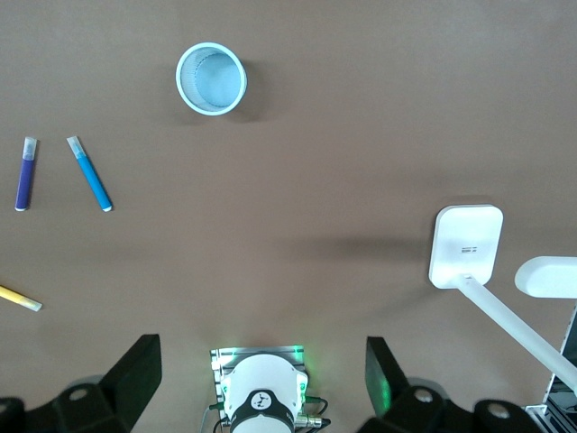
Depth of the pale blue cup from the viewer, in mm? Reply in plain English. In this image, the depth of the pale blue cup is roughly 541 mm.
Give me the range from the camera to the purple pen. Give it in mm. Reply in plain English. From the lens, the purple pen is about 578 mm away.
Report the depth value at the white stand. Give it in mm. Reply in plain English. From the lens, the white stand is about 641 mm away.
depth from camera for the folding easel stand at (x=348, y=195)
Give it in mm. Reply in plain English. I can't answer that: there isn't a folding easel stand in the photo.
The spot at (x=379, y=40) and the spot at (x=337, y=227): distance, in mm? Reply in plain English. The estimated distance from the spot at (x=337, y=227) to the spot at (x=379, y=40) is 316 mm.
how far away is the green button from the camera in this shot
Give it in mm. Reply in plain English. I can't see the green button here.
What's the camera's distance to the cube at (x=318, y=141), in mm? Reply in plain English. I'd need a view that shows the cube, and this one doesn't.
